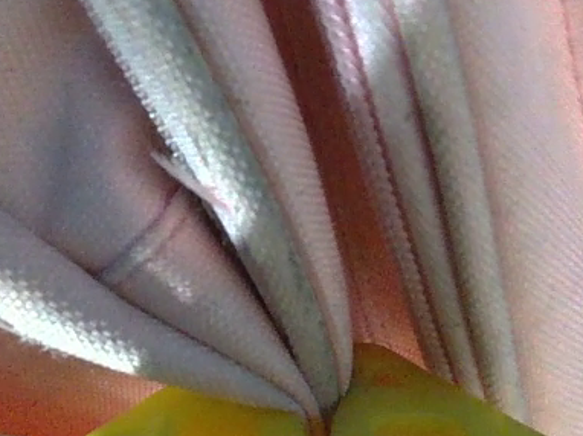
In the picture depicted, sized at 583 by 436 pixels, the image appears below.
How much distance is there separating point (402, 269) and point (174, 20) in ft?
0.16

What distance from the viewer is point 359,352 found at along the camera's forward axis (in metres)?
0.09

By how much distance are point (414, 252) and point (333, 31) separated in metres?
0.04

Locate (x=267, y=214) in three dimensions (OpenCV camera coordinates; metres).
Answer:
(-0.003, -0.001, 0.069)

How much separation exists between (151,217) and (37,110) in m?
0.02

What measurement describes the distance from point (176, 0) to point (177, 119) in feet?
0.04

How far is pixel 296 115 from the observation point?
0.07 meters

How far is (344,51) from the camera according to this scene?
0.234 feet

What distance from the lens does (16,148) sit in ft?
0.22

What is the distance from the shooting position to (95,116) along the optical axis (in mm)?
70

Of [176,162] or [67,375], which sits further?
[67,375]

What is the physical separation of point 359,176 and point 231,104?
25mm

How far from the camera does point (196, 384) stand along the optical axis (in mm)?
71

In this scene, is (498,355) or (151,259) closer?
(151,259)

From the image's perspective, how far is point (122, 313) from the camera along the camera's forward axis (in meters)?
0.07

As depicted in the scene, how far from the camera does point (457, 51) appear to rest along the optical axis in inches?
2.78

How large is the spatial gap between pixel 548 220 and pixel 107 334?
6.1 cm

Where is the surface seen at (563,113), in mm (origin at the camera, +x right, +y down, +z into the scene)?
(38, -15, 80)

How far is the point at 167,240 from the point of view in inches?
2.79

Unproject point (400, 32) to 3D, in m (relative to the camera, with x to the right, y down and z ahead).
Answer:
(0.013, -0.022, 0.069)
